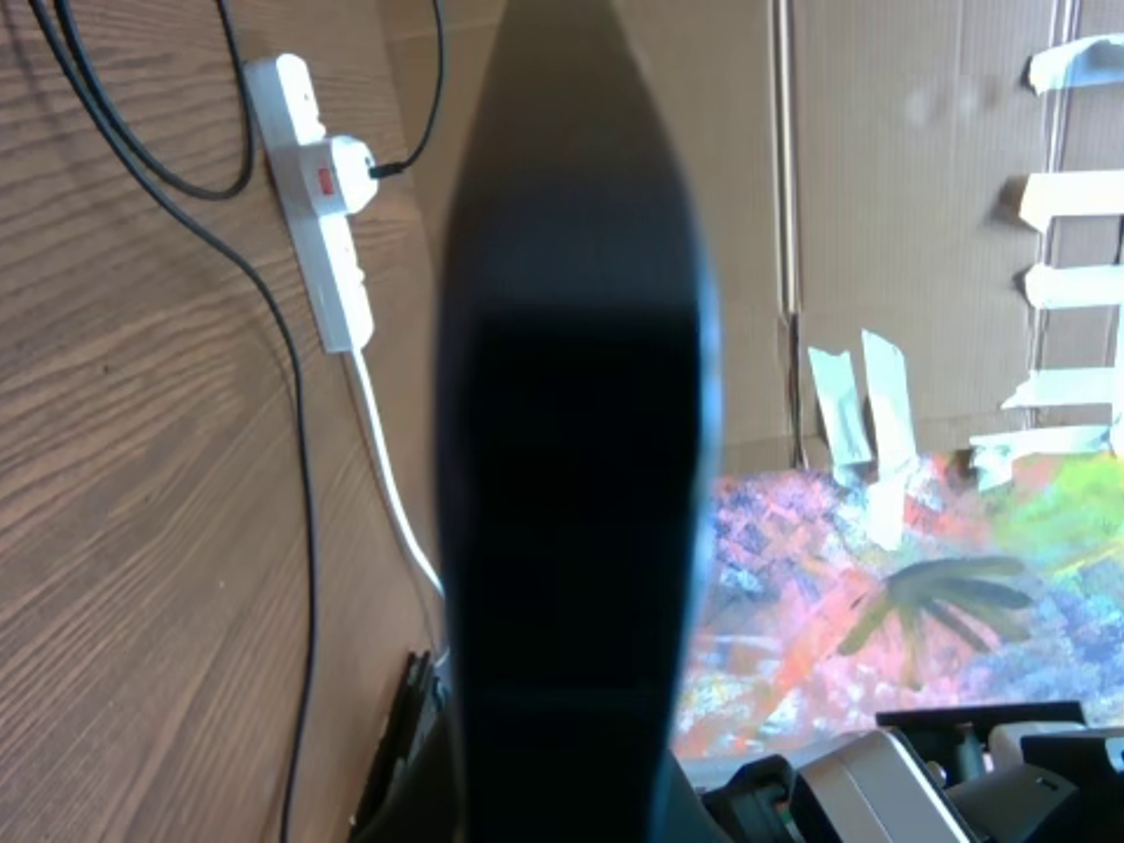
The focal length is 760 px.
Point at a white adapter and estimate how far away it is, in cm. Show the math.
Location: (319, 165)
Opposite edges: (289, 54), (371, 332)
Size in the image = √((371 − 289)² + (332 − 54)²) = 290 px
True size ≈ 20.3 cm
Distance from the camera = focal length × true size ÷ size in the image = 760 × 20.3 ÷ 290 = 53.2 cm
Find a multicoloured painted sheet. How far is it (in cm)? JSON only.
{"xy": [1097, 584], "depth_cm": 112.5}
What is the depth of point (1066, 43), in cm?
83.8
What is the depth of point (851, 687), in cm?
121.8
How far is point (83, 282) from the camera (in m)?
0.322
